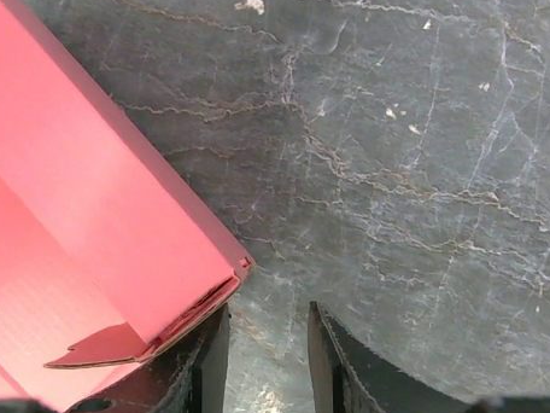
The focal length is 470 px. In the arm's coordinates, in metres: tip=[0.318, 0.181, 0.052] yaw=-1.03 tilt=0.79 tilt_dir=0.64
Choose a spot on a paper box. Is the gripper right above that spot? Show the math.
Paper box: pixel (40, 202)
Where the gripper would land: (276, 293)
Gap right in the image ≈ -0.042 m
Gap up in the image ≈ 0.035 m
Image right, in the arm's axes = (cos(yaw), sin(yaw)) = (cos(-1.03), sin(-1.03)) = (0.515, -0.857)
Image up, in the arm's axes = (-sin(yaw), cos(yaw)) = (0.857, 0.515)
Move = gap right × image right + gap up × image up = -0.042 × (0.515, -0.857) + 0.035 × (0.857, 0.515) = (0.008, 0.054) m
Goal = tip + move = (0.318, 0.181) + (0.008, 0.054) = (0.326, 0.235) m
Distance to move = √(0.008² + 0.054²) = 0.055 m
Lined up (within 0.02 m)? 0.055 ≥ 0.02, so no
